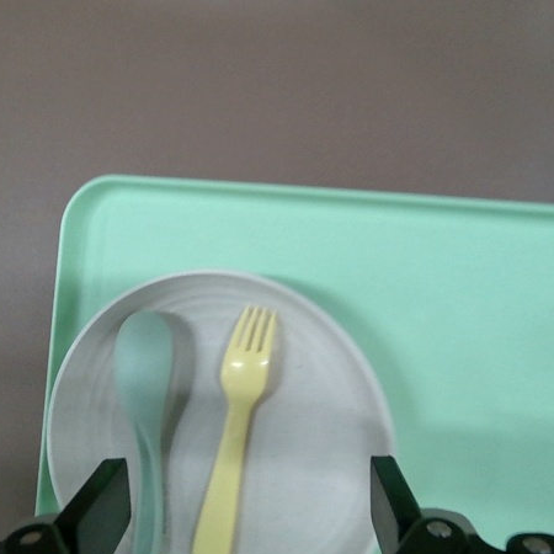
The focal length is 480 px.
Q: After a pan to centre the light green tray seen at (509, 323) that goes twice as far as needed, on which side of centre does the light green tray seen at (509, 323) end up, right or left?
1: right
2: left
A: 2
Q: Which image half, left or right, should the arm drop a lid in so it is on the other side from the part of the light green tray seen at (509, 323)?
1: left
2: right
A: 1
